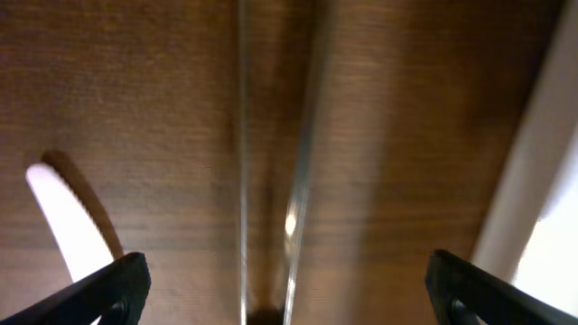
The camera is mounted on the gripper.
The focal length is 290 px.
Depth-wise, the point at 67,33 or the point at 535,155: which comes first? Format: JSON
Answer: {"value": "point at 67,33"}
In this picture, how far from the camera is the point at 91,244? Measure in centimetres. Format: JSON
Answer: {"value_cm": 13.8}
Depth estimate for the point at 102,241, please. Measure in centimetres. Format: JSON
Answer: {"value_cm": 13.9}
